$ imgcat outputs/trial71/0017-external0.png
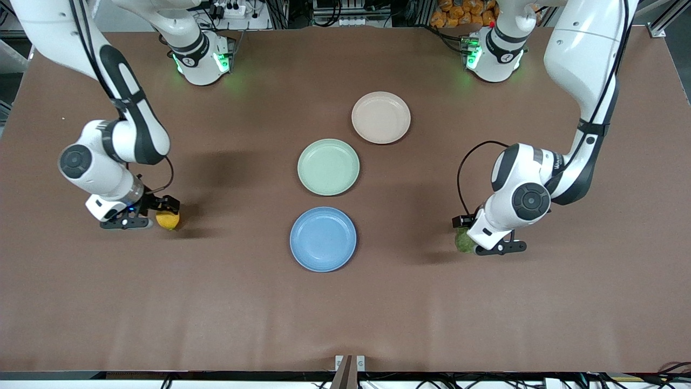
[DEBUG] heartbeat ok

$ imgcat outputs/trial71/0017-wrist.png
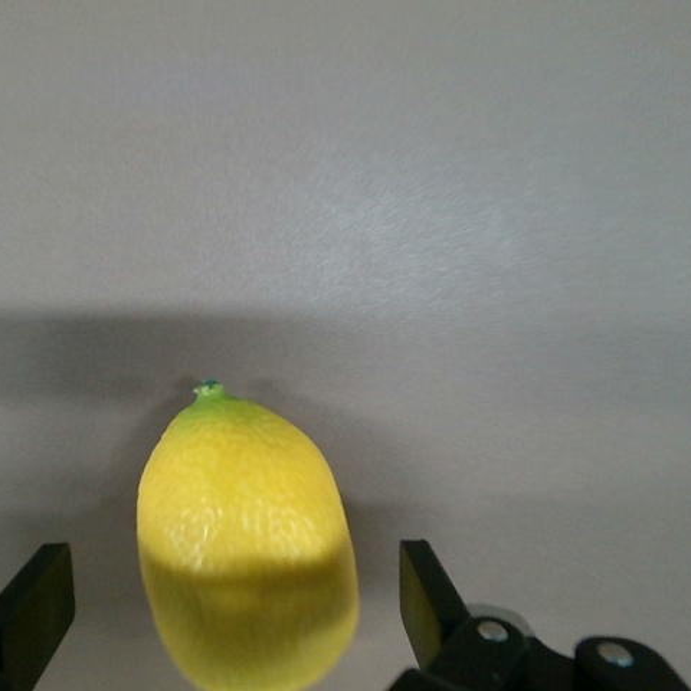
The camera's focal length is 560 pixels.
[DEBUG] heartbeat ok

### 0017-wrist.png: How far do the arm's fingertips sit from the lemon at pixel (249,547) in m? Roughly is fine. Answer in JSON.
{"value_m": 0.03}

